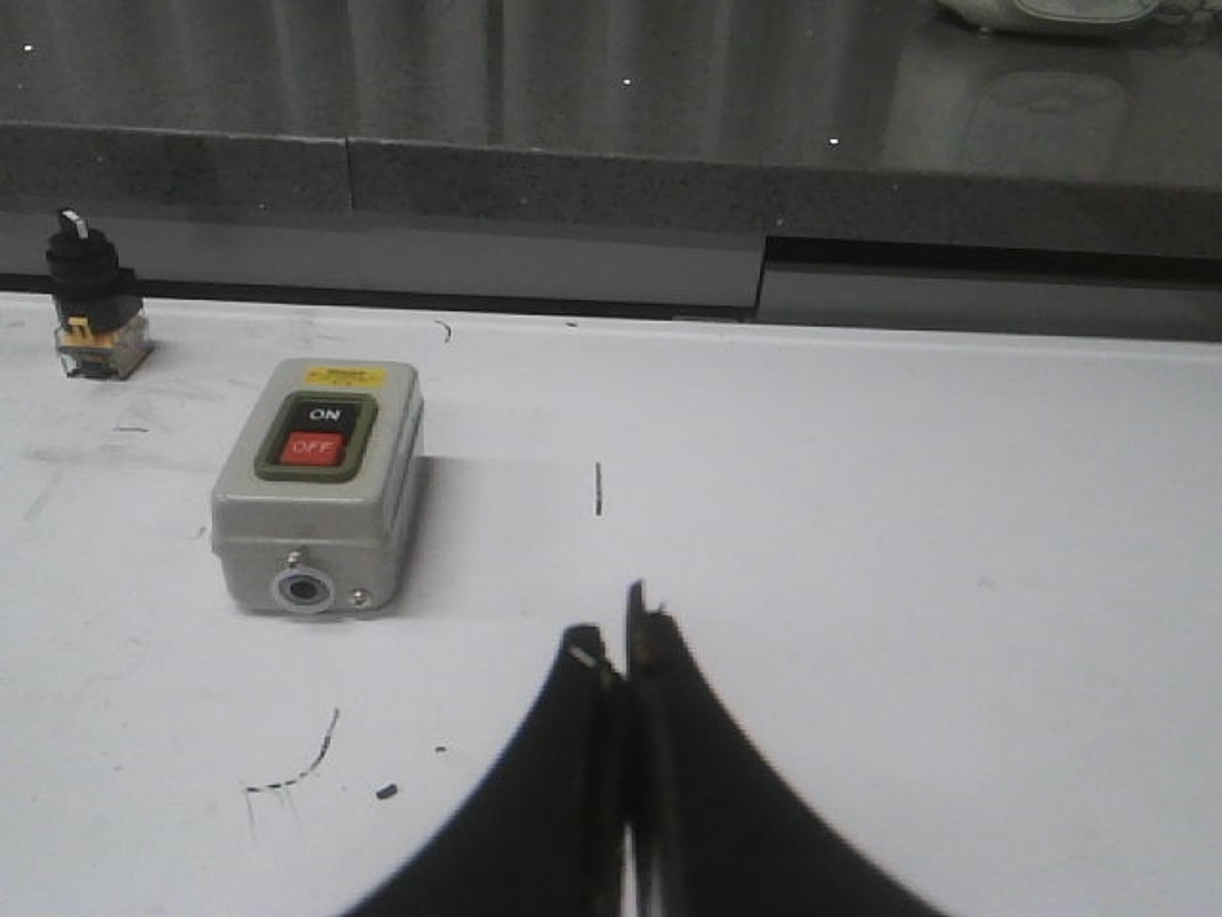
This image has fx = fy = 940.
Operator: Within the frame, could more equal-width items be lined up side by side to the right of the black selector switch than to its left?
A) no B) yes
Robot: B
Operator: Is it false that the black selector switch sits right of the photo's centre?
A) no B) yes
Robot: B
